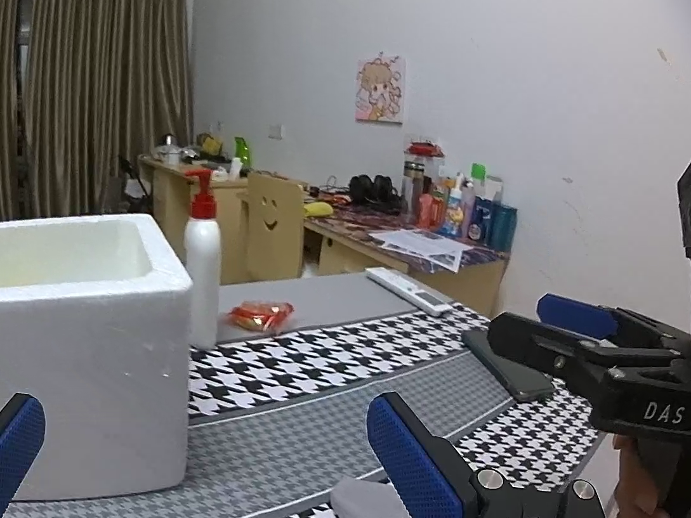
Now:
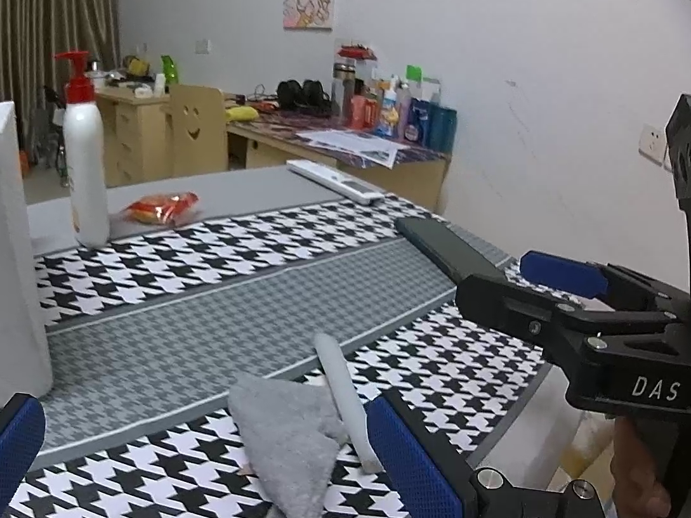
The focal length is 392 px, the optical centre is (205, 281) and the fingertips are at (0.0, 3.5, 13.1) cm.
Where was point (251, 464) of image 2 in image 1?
out of view
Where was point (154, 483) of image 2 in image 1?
out of view
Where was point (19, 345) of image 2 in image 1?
[169, 448]
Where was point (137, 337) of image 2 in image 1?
[252, 439]
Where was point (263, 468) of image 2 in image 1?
out of view
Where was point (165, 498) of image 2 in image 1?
out of view
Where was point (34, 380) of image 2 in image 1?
[173, 474]
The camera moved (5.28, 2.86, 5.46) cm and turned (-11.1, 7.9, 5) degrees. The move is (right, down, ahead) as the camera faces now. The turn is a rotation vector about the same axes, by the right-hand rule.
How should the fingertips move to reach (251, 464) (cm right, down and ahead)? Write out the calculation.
Match in image 1: out of view, so can't triangulate
Depth by eye ≈ 17.5 cm
Right of the camera ≈ 2.2 cm
Down from the camera ≈ 8.9 cm
Offset = (right, down, depth) − fingertips = (2.2, 8.9, 17.5) − (0.0, 3.5, 13.1) = (2.2, 5.4, 4.4) cm
Between the fingers? no
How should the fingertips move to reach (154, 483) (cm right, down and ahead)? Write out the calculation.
Match in image 1: out of view, so can't triangulate
Depth by eye ≈ 18.0 cm
Right of the camera ≈ -2.6 cm
Down from the camera ≈ 10.3 cm
Offset = (right, down, depth) − fingertips = (-2.6, 10.3, 18.0) − (0.0, 3.5, 13.1) = (-2.6, 6.8, 4.9) cm
Between the fingers? no
